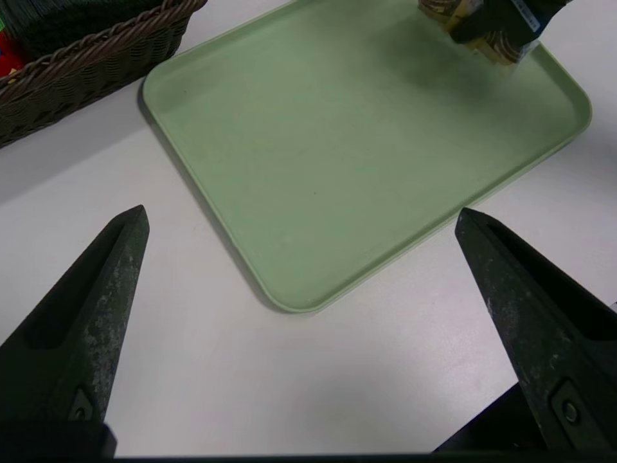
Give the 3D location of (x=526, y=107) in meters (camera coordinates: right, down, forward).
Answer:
(0.218, -0.125, 0.435)

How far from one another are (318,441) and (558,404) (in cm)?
27.4

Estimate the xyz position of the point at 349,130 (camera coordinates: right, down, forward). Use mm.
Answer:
(38, -96, 399)

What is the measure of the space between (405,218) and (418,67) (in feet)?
0.536

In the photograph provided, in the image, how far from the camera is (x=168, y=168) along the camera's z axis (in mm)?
367

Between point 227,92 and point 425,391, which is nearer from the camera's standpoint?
point 425,391

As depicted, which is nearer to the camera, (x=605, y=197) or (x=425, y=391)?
(x=425, y=391)

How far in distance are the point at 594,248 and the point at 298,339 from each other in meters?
0.289

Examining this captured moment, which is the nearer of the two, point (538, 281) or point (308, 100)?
point (538, 281)

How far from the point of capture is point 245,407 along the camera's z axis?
323 millimetres

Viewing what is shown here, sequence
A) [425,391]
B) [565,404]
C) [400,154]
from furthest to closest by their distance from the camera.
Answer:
[400,154] → [425,391] → [565,404]

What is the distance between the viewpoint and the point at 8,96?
0.858ft

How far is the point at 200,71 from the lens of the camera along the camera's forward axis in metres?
0.394

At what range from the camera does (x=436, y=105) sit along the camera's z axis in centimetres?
42.0

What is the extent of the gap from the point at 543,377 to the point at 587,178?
40.7 centimetres

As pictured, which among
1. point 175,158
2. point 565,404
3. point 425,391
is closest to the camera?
point 565,404

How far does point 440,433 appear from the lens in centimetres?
34.1

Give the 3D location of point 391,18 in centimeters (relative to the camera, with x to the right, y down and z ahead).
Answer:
(8.6, -22.2, 44.1)

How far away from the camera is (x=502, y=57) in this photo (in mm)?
398

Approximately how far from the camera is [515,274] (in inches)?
3.90

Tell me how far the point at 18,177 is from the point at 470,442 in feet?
1.460

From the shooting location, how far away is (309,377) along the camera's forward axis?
1.104 feet

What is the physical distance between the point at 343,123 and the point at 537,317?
0.332m
